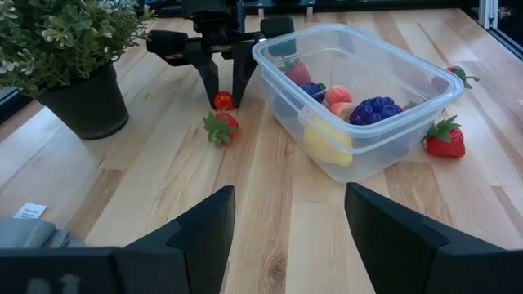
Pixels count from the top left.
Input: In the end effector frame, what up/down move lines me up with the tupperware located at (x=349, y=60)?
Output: Shift 0.049 metres up to line up.
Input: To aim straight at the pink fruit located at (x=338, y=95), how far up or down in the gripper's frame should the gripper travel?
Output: Should be 0.011 metres up.
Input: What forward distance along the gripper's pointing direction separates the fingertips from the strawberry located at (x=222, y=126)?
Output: Roughly 0.179 metres.
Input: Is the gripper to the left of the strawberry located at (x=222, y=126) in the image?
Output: No
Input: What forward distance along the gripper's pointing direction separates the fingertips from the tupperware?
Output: 0.229 metres forward.
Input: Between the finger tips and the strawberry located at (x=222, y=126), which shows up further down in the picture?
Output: In the picture, the finger tips appear further down.
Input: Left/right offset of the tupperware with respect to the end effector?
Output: I'd say 0.089 metres to the right.
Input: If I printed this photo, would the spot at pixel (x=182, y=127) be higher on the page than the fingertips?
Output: Yes.
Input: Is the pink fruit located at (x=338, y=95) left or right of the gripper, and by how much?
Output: Something like 0.076 metres to the right.
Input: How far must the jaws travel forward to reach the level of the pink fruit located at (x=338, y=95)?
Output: Around 0.214 metres forward.
